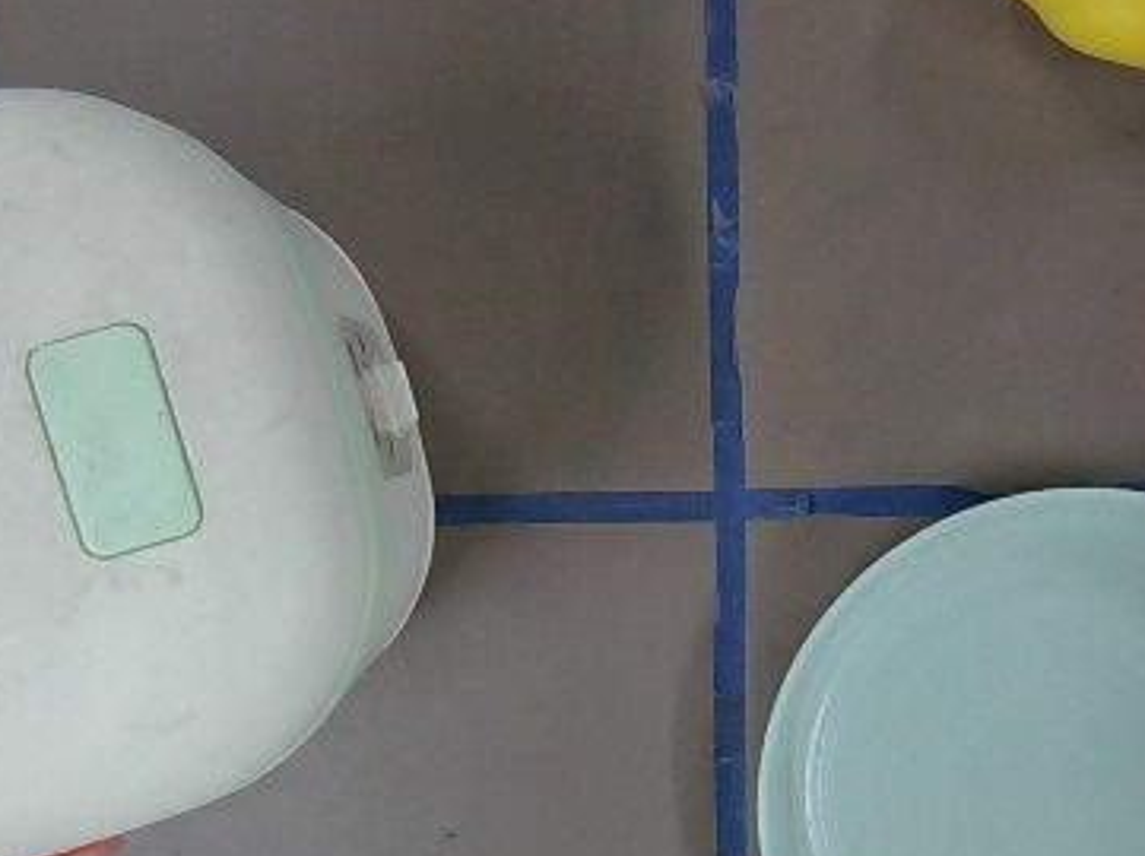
* **the small mint-green button at (96,382) max extent:** 4.6 cm.
* **the small mint-green button at (96,382)_width:** 2.5 cm.
